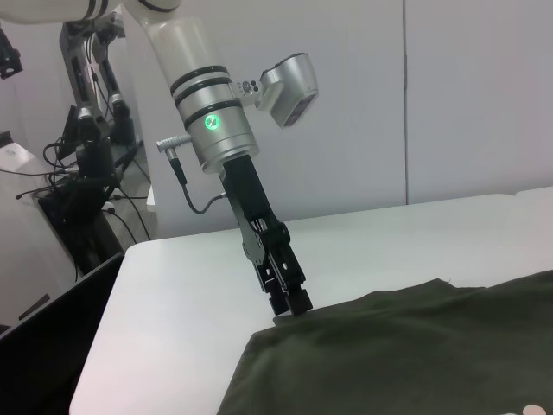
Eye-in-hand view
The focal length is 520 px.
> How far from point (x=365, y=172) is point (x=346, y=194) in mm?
46 millimeters
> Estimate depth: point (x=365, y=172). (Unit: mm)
833 millimeters
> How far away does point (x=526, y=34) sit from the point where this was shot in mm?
800 millimeters
